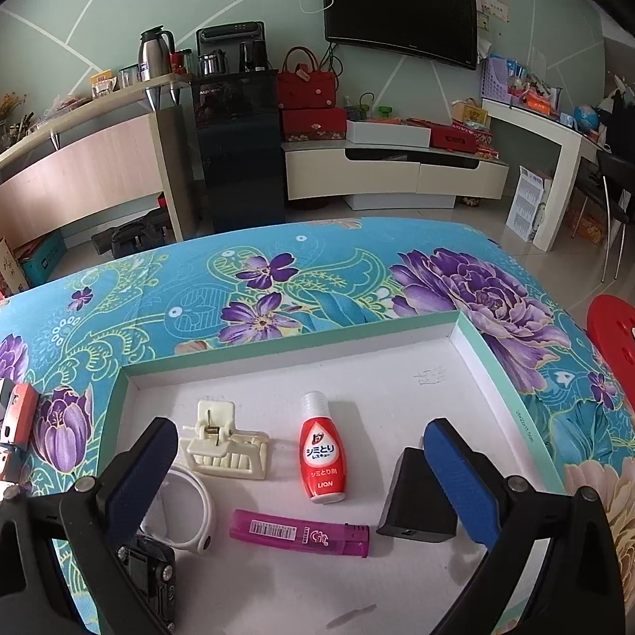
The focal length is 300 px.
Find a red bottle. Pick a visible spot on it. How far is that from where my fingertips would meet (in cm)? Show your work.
Where the fingertips would meet: at (301, 418), depth ≈ 12.9 cm
Red bottle: at (323, 457), depth ≈ 16.7 cm
Ahead = object depth − fingertip depth = 16.7 − 12.9 = 3.8 cm
Right of the fingertips ≈ 1.3 cm
Down from the fingertips ≈ 3.6 cm
Distance = √(ahead² + right² + down²) = √(3.8² + 1.3² + 3.6²) = 5.4 cm
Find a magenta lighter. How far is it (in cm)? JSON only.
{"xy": [312, 537], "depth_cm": 14.1}
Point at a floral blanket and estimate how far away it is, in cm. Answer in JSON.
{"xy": [65, 336], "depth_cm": 27.4}
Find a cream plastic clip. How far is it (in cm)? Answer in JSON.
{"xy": [222, 451], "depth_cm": 14.8}
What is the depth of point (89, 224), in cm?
133.1
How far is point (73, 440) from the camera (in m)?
0.194
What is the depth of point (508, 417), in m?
0.181
